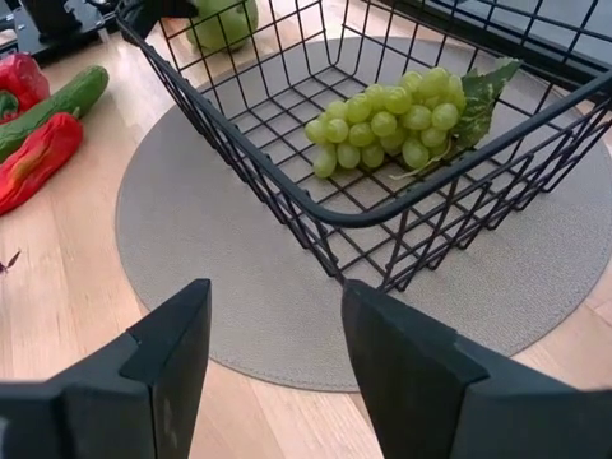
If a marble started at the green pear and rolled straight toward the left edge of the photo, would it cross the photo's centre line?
no
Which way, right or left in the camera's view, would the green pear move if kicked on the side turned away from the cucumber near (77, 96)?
left
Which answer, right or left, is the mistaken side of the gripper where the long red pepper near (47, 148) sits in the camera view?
right
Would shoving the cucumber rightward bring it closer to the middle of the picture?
yes
